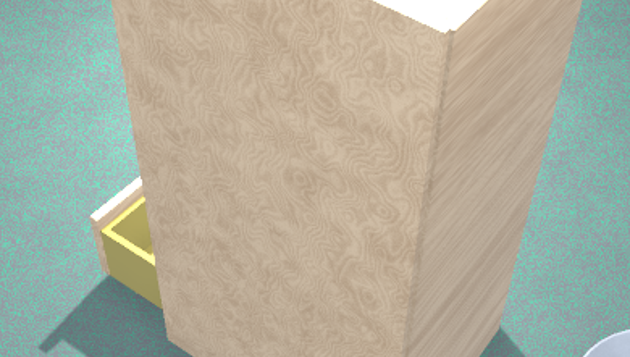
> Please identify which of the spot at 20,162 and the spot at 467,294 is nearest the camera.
The spot at 467,294
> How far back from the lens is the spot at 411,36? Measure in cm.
About 62.6 centimeters
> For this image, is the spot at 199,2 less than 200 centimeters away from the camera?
Yes
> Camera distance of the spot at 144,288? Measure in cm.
About 119.9 centimeters
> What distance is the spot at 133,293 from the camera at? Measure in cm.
About 123.8 centimeters
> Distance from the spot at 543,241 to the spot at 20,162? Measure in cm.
About 75.0 centimeters
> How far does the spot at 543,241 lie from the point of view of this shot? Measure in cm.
About 130.1 centimeters
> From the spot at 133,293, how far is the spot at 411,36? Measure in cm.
About 72.0 centimeters
